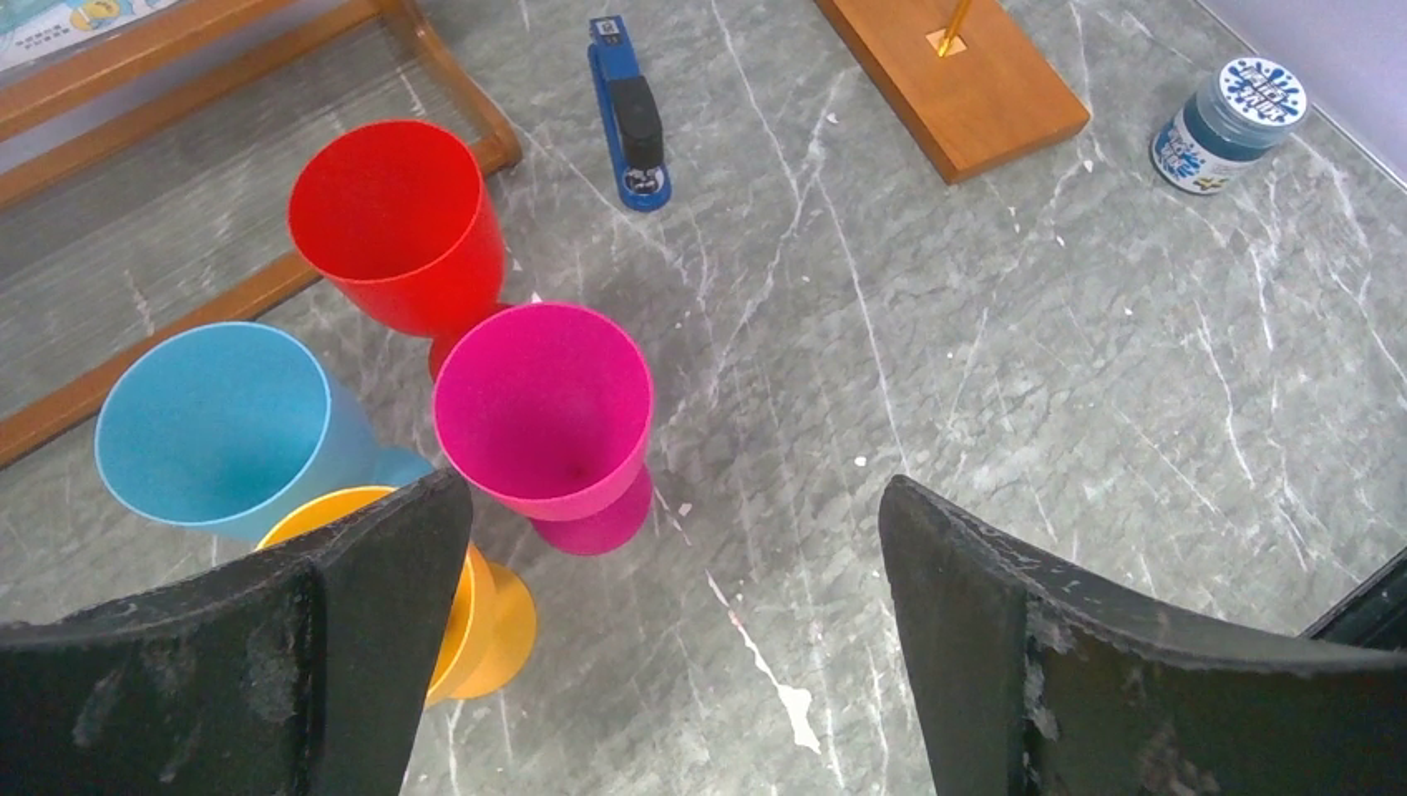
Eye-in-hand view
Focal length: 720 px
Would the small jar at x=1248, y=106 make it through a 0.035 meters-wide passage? no
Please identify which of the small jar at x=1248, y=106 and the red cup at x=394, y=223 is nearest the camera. the red cup
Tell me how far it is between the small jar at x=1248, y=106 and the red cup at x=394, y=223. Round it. about 54 centimeters
